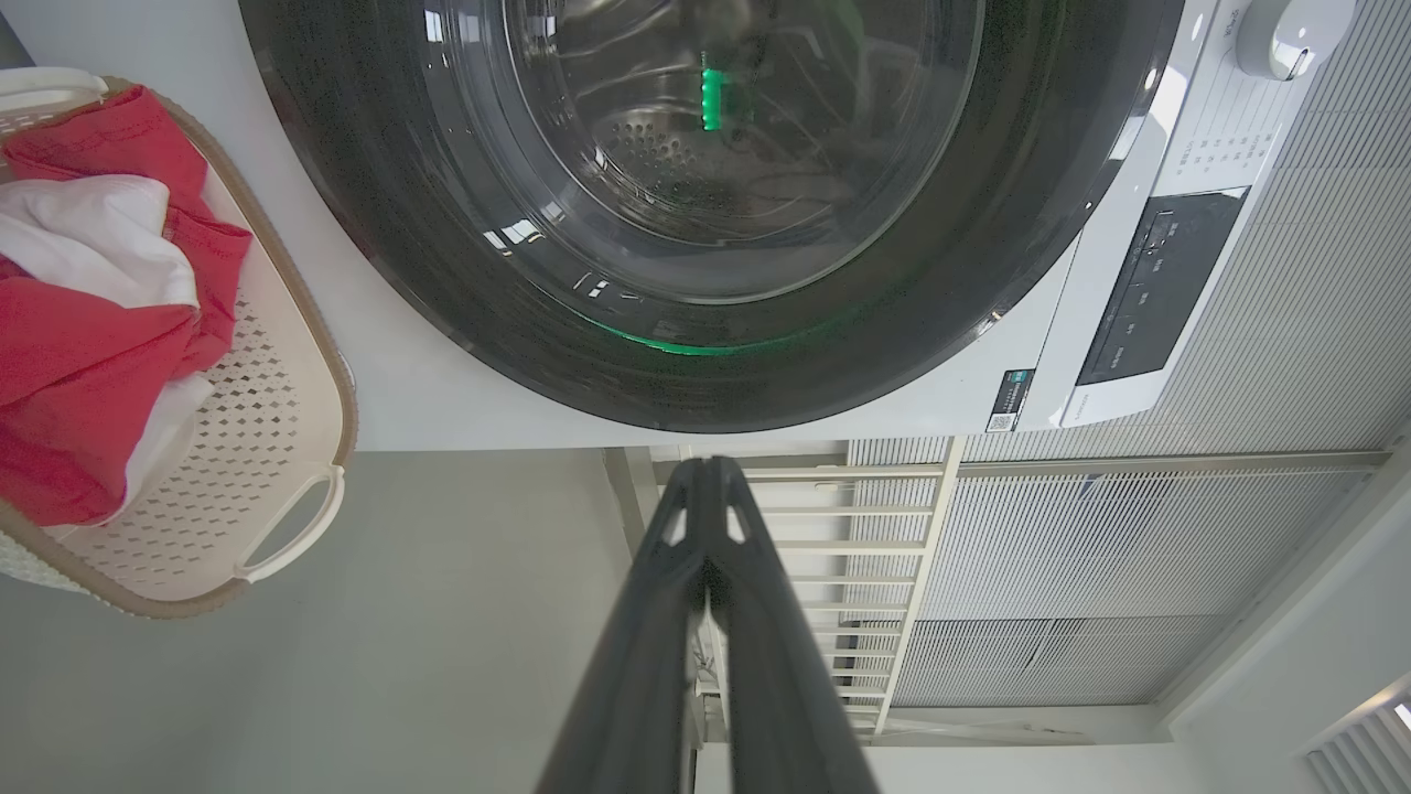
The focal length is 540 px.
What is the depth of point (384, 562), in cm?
73.5
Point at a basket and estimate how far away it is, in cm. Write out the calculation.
Pixel: (163, 564)
Edges: (127, 610), (277, 238)
Apparent span = sqrt((277 - 127)**2 + (610 - 238)**2) = 401 px
Actual span ~ 27.8 cm
Distance from the camera = focal length * actual span / apparent span = 540 * 27.8 / 401 = 37.4 cm
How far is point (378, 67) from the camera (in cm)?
32.9
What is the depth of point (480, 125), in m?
0.368
